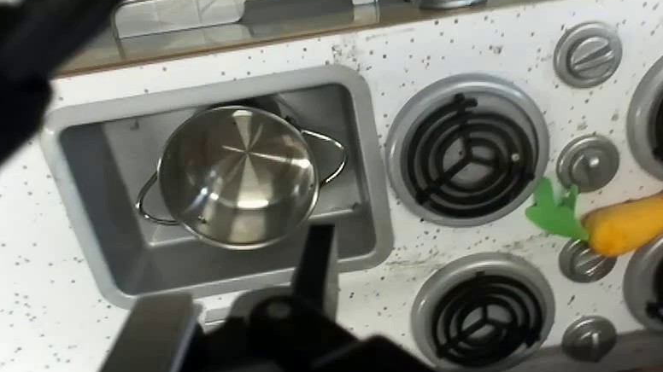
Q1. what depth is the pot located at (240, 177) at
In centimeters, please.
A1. about 54.2 centimeters

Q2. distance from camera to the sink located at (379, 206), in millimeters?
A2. about 540 millimeters

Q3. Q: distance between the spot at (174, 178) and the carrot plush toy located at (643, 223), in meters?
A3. about 0.403 meters

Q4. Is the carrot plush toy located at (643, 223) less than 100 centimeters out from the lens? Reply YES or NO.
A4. YES

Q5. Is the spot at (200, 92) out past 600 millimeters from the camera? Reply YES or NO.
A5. NO

